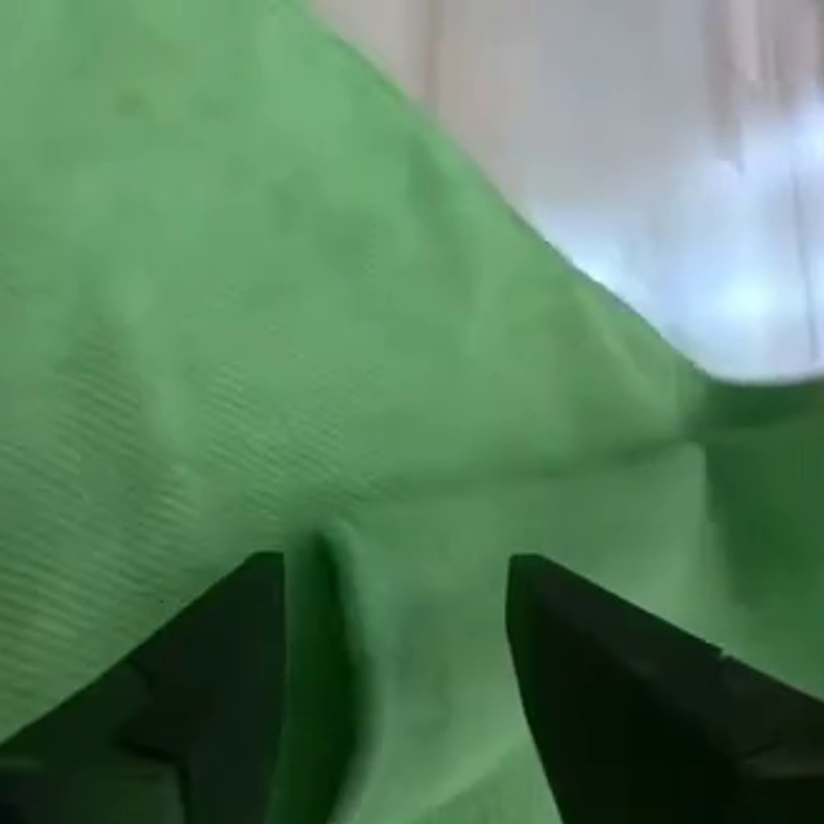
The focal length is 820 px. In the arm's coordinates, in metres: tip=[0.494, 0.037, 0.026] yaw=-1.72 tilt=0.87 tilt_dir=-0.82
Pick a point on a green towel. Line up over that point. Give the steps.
Green towel: pixel (74, 312)
Where the gripper would land: (289, 607)
Gap right in the image ≈ -0.040 m
Gap up in the image ≈ 0.040 m
Image right, in the arm's axes = (cos(yaw), sin(yaw)) = (cos(-1.72), sin(-1.72)) = (-0.149, -0.989)
Image up, in the arm's axes = (-sin(yaw), cos(yaw)) = (0.989, -0.149)
Move = gap right × image right + gap up × image up = -0.040 × (-0.149, -0.989) + 0.040 × (0.989, -0.149) = (0.046, 0.034) m
Goal = tip + move = (0.494, 0.037) + (0.046, 0.034) = (0.540, 0.071) m
Distance to move = √(0.046² + 0.034²) = 0.057 m
Lined up already (within 0.02 m)? 0.057 ≥ 0.02, so no
